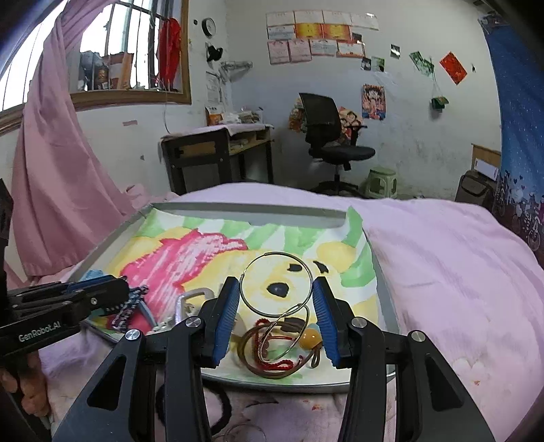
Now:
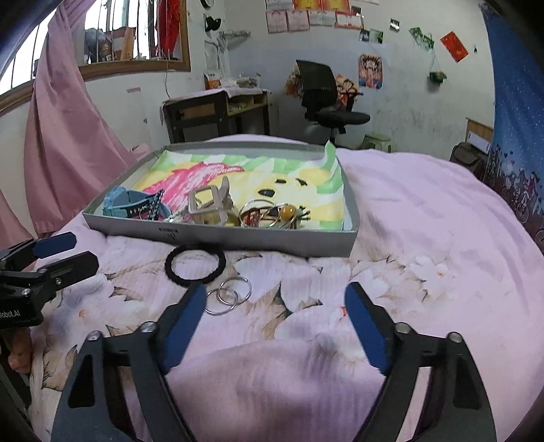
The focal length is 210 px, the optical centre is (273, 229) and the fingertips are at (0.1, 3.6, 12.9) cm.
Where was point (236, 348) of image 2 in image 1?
out of view
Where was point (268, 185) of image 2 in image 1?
[279, 275]
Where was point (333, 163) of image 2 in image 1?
[360, 238]
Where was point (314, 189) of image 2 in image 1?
[338, 279]
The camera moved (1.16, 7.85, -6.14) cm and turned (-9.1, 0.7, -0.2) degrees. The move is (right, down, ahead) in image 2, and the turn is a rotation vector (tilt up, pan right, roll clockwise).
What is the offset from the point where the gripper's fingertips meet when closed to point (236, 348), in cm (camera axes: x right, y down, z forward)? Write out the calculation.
Same point in image 1: out of view, so can't triangulate
Depth ≈ 12.0 cm
Right of the camera ≈ -2.4 cm
Down from the camera ≈ 7.8 cm
Offset = (right, down, depth) − fingertips = (-2.4, 7.8, 12.0) − (0.1, 3.6, 12.9) = (-2.5, 4.2, -0.9) cm
Is that point where the fingertips would close? no
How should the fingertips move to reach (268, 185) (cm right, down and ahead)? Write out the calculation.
Same point in image 1: (279, 275)
Lens distortion: small
Without the rotation = (279, 275) rotated by (9.1, -0.7, 0.2) degrees = (276, 241)
Shift in y = 241 − 185 = 56 px
Pixels from centre = 241 − 229 = 12 px
Depth = (focal length × move down − pixels from centre × move ahead) / shift = (210 × 7.85 − 12 × (-6.14)) / 56 = (1648.5 − (-73.68)) / 56 = 1722.18 / 56 = 30.8 cm
Right of the camera = (x − centre x) × depth / focal length = (268 − 273) × 30.8 / 210 = -0.7 cm
Down from the camera = (y − centre y) × depth / focal length = (185 − 229) × 30.8 / 210 = -6.5 cm
Offset = (right, down, depth) − fingertips = (-0.7, -6.5, 30.8) − (0.1, 3.6, 12.9) = (-0.8, -10.1, 17.9) cm
Is that point where the fingertips would close? no
